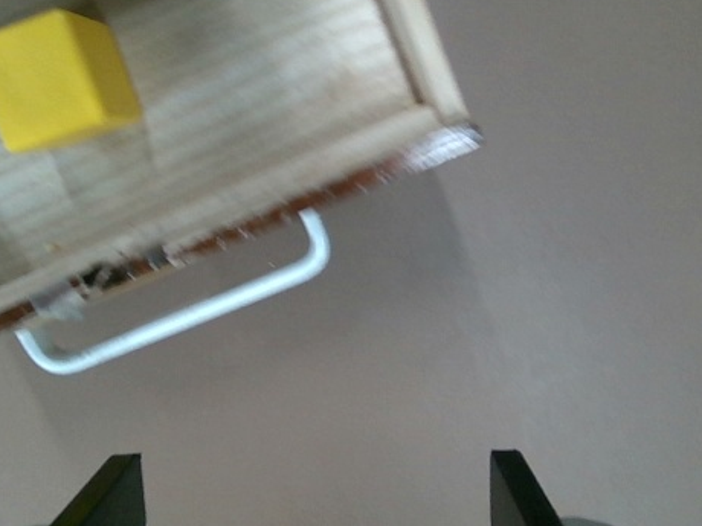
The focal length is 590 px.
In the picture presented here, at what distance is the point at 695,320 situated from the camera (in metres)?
0.424

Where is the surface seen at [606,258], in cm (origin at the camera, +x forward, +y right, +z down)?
(41.9, 18.3, -0.3)

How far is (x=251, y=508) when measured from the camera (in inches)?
18.54

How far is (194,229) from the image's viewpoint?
0.873ft

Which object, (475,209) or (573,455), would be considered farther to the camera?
(573,455)

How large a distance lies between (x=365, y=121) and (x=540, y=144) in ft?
0.544

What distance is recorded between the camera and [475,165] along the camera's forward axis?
0.412 m

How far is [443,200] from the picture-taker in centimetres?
41.8

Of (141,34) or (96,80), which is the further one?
(141,34)

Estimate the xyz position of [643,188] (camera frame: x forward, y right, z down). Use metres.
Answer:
(0.408, 0.205, -0.052)

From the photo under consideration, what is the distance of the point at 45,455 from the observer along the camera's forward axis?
18.56 inches

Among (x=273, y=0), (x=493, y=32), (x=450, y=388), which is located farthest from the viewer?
(x=450, y=388)

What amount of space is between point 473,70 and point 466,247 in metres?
0.123

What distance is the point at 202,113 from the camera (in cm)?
30.0

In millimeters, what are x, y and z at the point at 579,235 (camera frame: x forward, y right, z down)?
(417, 162, -20)

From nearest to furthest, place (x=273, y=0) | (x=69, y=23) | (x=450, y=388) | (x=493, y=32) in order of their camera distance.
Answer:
(x=69, y=23), (x=273, y=0), (x=493, y=32), (x=450, y=388)

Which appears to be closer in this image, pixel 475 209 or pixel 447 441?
pixel 475 209

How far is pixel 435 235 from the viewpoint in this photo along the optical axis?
1.387 ft

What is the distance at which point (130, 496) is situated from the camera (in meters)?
0.143

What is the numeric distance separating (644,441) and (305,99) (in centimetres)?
35.9

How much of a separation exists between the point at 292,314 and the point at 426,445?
0.144m

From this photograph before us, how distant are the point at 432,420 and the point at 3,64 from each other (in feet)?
1.164

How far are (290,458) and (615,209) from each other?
304 millimetres
